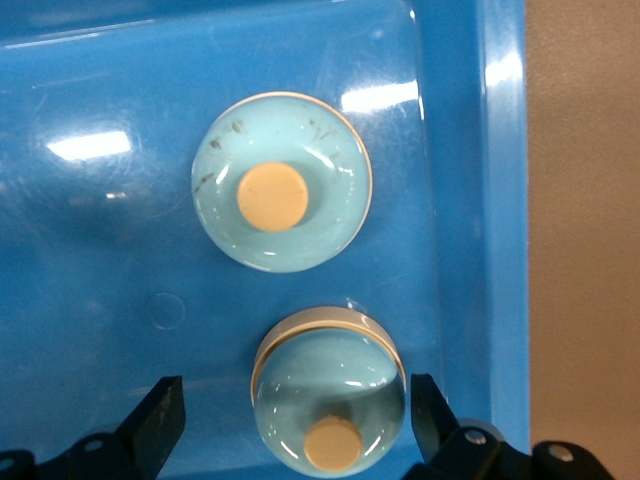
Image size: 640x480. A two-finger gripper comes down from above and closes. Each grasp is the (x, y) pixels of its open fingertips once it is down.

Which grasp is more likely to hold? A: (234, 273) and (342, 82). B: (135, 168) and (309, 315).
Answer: A

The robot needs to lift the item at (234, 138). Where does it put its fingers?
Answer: [[185, 117], [378, 244]]

